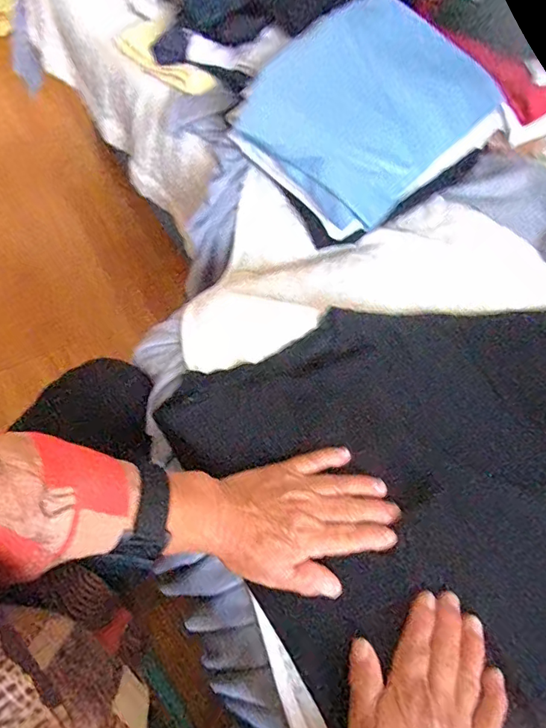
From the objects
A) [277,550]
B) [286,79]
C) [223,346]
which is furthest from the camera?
[286,79]

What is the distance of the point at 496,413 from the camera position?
46.5 cm

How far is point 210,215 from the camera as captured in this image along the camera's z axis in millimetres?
607

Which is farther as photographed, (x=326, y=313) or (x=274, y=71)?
(x=274, y=71)

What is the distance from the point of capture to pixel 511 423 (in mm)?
463

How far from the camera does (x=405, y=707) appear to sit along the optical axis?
320 mm

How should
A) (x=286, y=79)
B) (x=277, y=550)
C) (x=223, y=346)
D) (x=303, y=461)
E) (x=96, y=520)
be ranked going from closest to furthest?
(x=96, y=520), (x=277, y=550), (x=303, y=461), (x=223, y=346), (x=286, y=79)

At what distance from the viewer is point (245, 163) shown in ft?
1.947

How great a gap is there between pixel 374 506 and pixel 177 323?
0.259 metres

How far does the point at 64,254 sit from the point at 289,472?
3.242 feet

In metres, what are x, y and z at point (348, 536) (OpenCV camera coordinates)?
(0.058, 0.134, 0.368)

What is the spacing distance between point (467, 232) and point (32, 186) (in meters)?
1.029

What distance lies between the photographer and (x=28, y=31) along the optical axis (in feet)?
3.270

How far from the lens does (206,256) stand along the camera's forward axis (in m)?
0.628

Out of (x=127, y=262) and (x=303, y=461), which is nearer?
(x=303, y=461)

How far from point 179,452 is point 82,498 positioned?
0.144m

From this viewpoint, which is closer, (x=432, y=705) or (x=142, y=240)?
(x=432, y=705)

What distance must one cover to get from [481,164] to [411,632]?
0.541m

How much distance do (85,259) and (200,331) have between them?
32.27 inches

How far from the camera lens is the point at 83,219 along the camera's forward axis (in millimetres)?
1143

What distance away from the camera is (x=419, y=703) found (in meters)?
0.322

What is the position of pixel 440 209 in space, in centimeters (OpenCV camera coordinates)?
(20.6, -19.1, 60.0)

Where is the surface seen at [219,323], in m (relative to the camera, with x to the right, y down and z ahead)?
(-0.054, -0.040, 0.472)
